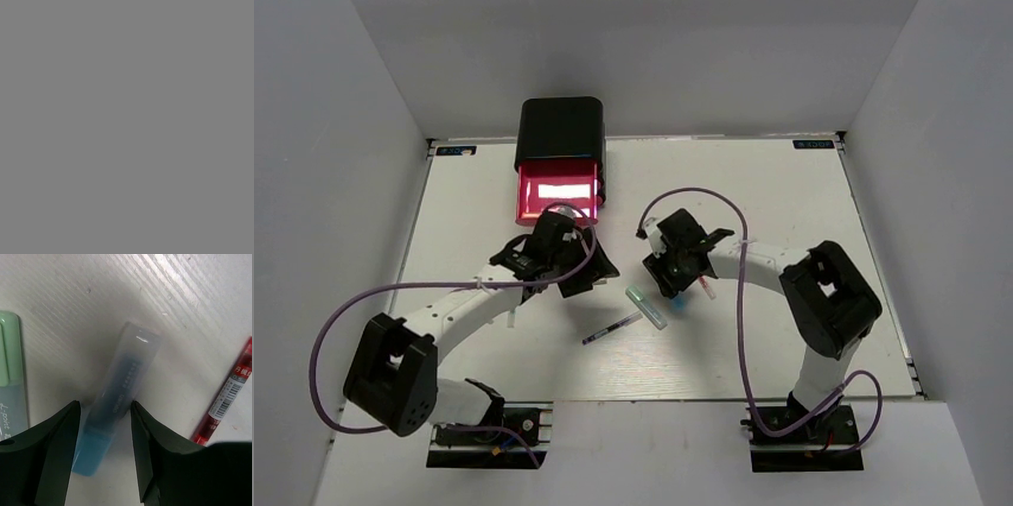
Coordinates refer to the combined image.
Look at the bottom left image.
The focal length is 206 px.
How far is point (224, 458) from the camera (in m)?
0.03
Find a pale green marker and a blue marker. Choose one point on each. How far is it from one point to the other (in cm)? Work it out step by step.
Pale green marker: at (1, 375), depth ≈ 12.9 cm
Blue marker: at (116, 396), depth ≈ 14.4 cm
Difference in the image plane ≈ 7.4 cm
Depth difference = 14.4 − 12.9 = 1.5 cm
Straight-line distance = √(difference in the image plane² + depth difference²) = √(7.4² + 1.5²) = 7.6 cm
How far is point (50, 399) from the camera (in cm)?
15.2
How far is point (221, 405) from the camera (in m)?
0.14
